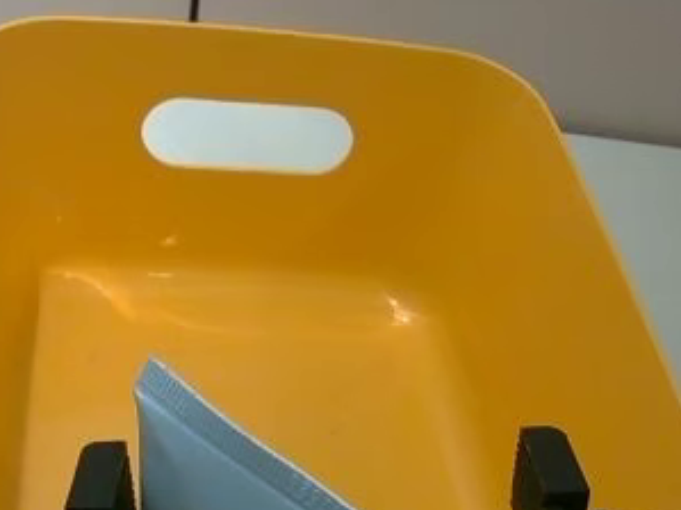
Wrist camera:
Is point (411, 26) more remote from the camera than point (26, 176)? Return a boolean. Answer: True
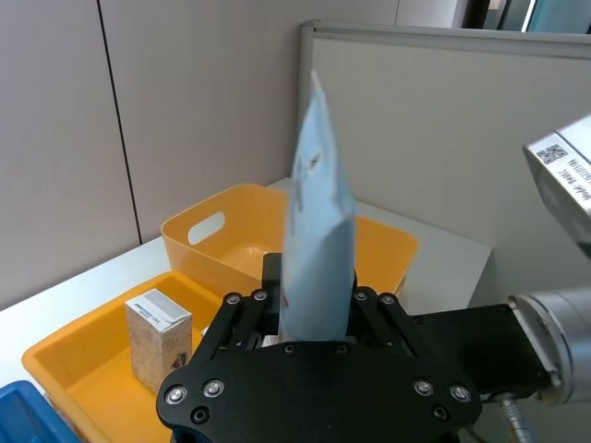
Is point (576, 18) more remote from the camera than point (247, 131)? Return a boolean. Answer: True
